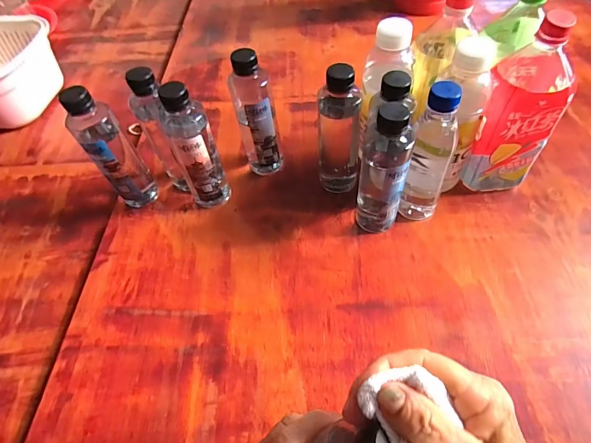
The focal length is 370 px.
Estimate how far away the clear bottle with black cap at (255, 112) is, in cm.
51.1
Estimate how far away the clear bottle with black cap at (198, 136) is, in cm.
48.2
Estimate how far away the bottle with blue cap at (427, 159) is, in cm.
44.6
